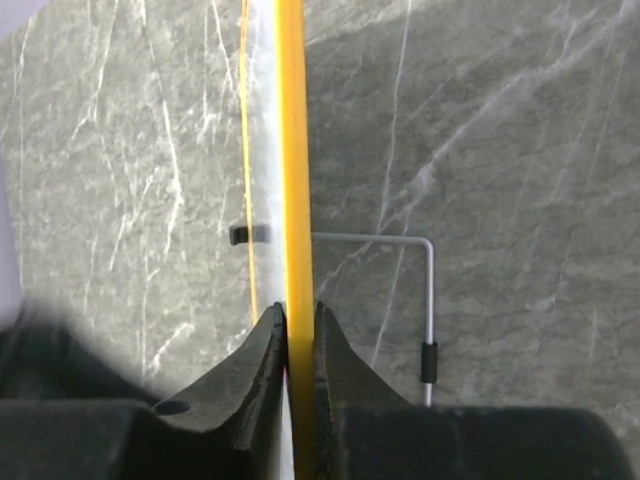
does the surface at x=359, y=90 exceed 20 inches in distance from the camera
Return JSON. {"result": false}
How far is the surface at x=566, y=154 from the surface at x=621, y=23, in inches? Return JSON. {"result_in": 2.6}
i need the depth for the surface at x=280, y=312
[inches] Return JSON. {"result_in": 5.2}
Give me the range from the camera to the surface at x=566, y=154. [inches] Return JSON. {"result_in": 10.0}
